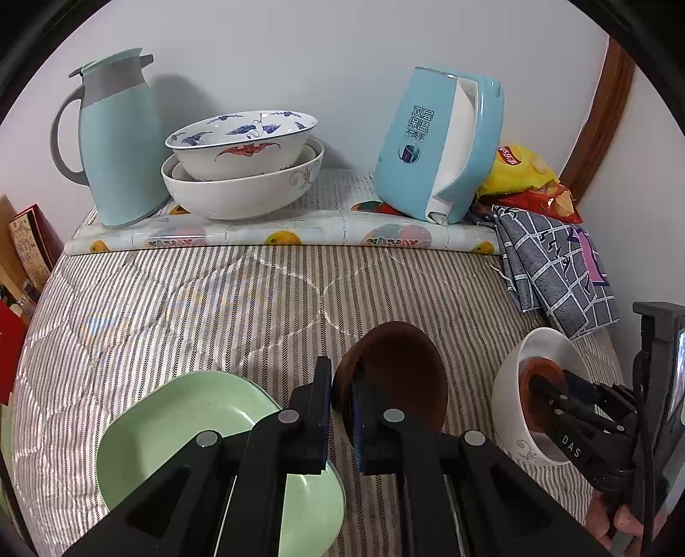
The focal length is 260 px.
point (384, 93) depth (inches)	12.0
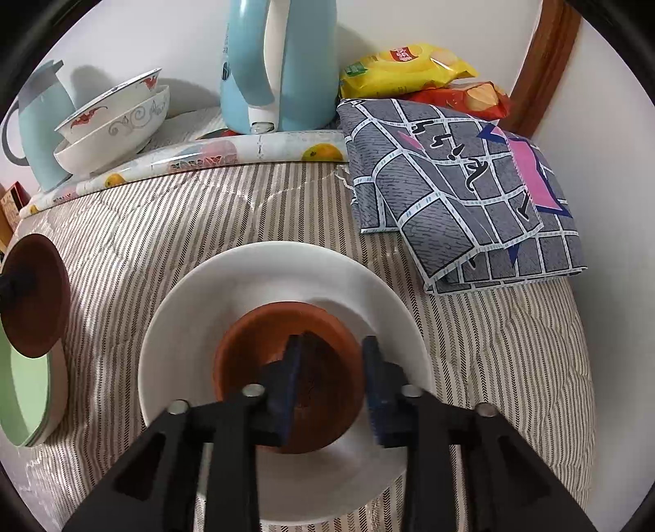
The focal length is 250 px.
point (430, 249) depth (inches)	5.5
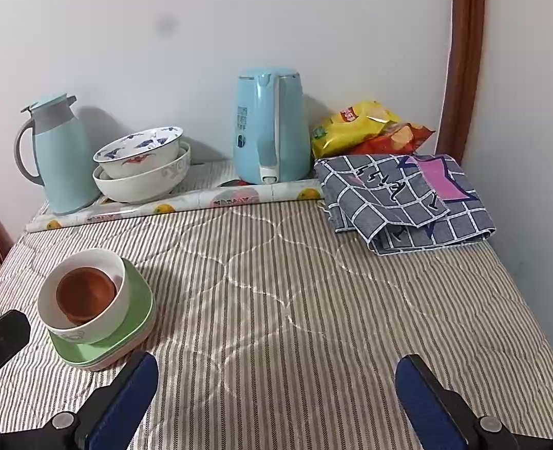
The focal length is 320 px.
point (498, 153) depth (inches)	20.9
